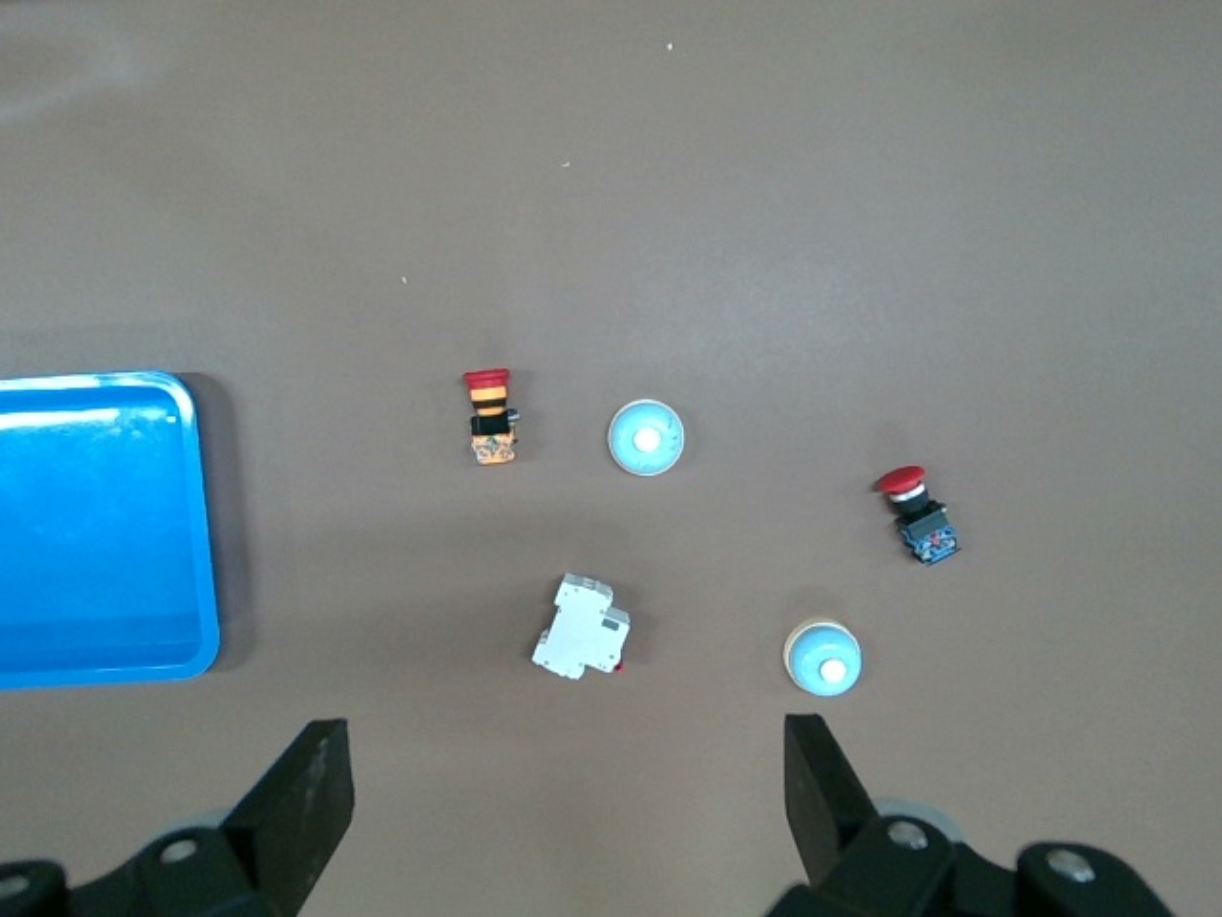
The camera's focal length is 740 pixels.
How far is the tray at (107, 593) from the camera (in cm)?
63.2
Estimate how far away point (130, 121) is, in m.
0.62
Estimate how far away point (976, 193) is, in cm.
61.2
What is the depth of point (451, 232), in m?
0.62
